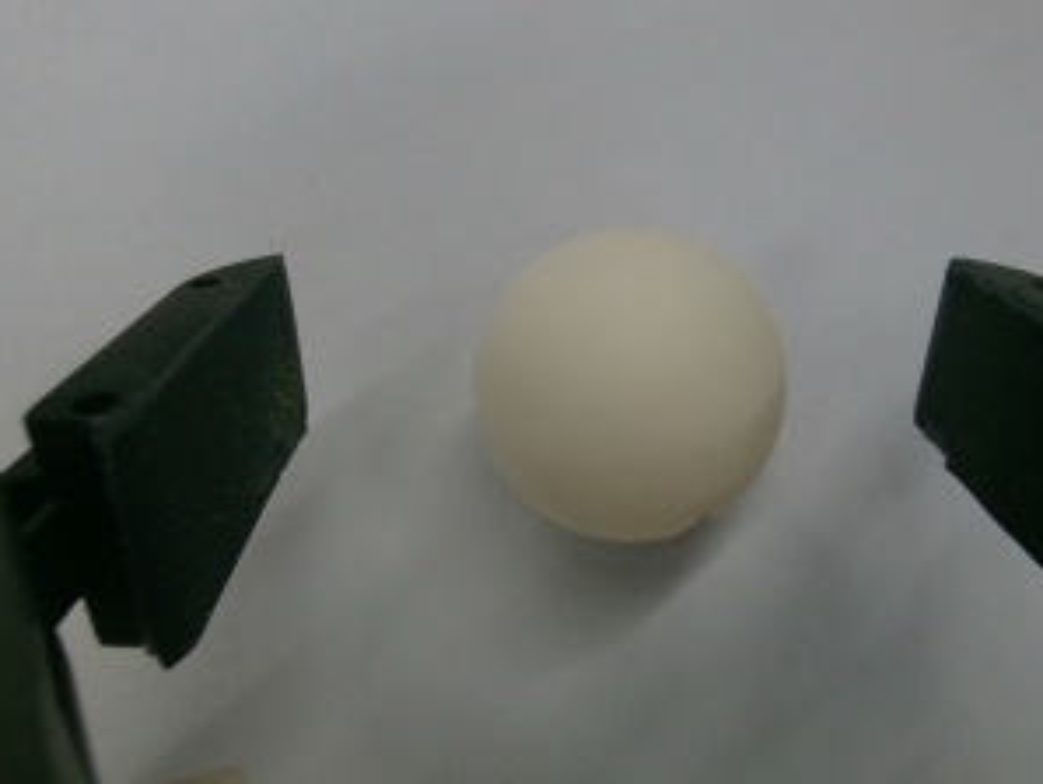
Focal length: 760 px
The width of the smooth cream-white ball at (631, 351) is 0.037 metres.
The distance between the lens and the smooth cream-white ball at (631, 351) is 0.084 metres.
